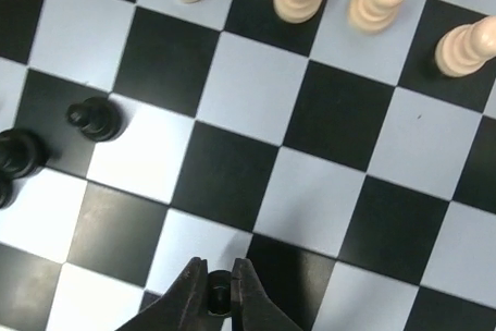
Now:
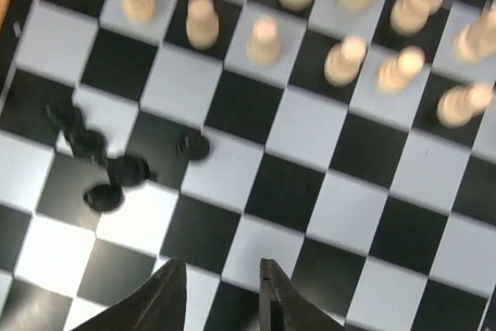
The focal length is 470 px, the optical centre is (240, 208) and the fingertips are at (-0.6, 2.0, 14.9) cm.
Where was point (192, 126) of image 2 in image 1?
[99, 89]
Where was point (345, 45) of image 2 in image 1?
out of view
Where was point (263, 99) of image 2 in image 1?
[192, 49]
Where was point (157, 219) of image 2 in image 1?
[59, 216]
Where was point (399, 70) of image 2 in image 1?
[375, 1]
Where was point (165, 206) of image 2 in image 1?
[70, 199]
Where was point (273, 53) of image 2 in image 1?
out of view
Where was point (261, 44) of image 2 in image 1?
out of view
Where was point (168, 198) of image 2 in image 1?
[72, 189]
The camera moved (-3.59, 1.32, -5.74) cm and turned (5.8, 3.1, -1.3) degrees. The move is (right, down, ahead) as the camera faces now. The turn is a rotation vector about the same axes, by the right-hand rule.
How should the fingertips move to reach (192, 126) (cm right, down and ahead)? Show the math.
Match in image 1: (99, 89)
Lens distortion: small
Without the rotation = (99, 89) rotated by (-5.8, -3.1, 1.3) degrees = (76, 133)
Shift in x = 76 - 192 = -116 px
Pixels from centre = 76 - 240 = -164 px
Depth = (focal length × move right - pixels from centre × move ahead) / shift = (470 × (-3.59) - (-164) × (-5.74)) / (-116) = (-1687.3 - 941.36) / (-116) = -2628.66 / (-116) = 22.7 cm
Right of the camera = (x - centre x) × depth / focal length = (192 - 240) × 22.7 / 470 = -2.3 cm
Down from the camera = (y - centre y) × depth / focal length = (126 - 208) × 22.7 / 470 = -4.0 cm
From the fingertips = (right, down, depth) - fingertips = (-2.3, -4.0, 22.7) - (-0.6, 2.0, 14.9) = (-1.7, -6.0, 7.8) cm
Between the fingers? no
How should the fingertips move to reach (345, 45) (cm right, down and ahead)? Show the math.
Match in image 1: out of view, so can't triangulate
Depth by eye ≈ 19.8 cm
Right of the camera = (x - centre x) × depth / focal length = (345 - 240) × 19.8 / 470 = 4.4 cm
Down from the camera = (y - centre y) × depth / focal length = (45 - 208) × 19.8 / 470 = -6.9 cm
From the fingertips = (right, down, depth) - fingertips = (4.4, -6.9, 19.8) - (-0.6, 2.0, 14.9) = (5.0, -8.9, 4.9) cm
Between the fingers? no
